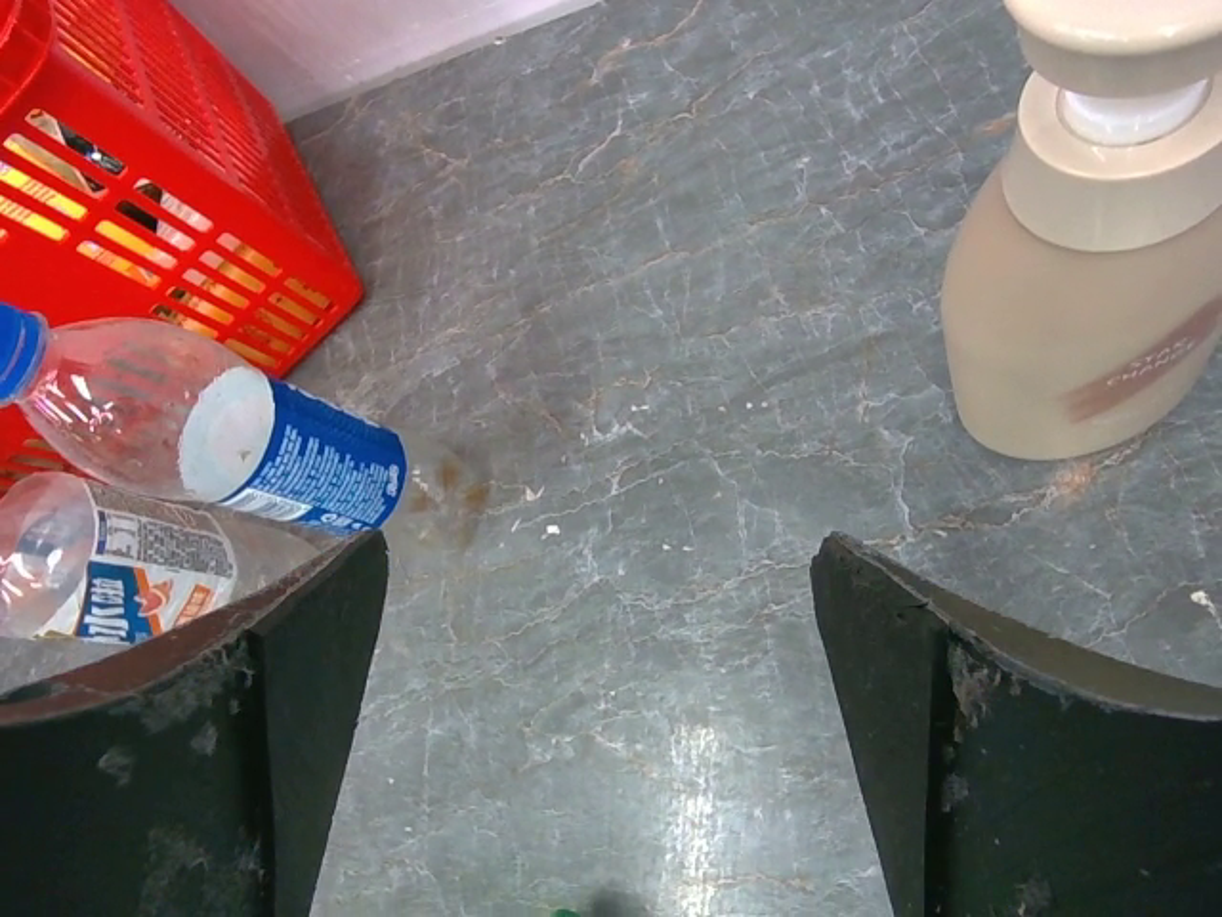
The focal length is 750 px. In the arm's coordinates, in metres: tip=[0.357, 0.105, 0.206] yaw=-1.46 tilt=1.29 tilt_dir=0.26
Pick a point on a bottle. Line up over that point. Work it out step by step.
Bottle: at (1083, 268)
Where the gripper would land: (820, 649)
Offset right in the picture: about 0.101 m
Offset up in the picture: about 0.067 m
Picture right, in the arm's axes = (cos(yaw), sin(yaw)) = (cos(-1.46), sin(-1.46)) = (0.111, -0.994)
Picture up, in the arm's axes = (-sin(yaw), cos(yaw)) = (0.994, 0.111)
Move = offset right * picture right + offset up * picture up = 0.101 * (0.111, -0.994) + 0.067 * (0.994, 0.111) = (0.078, -0.093) m
Target = tip + move = (0.357, 0.105) + (0.078, -0.093) = (0.435, 0.012) m
Length of the move = sqrt(0.078^2 + (-0.093)^2) = 0.121 m
Already lined up (within 0.02 m)? 0.121 >= 0.02, so no
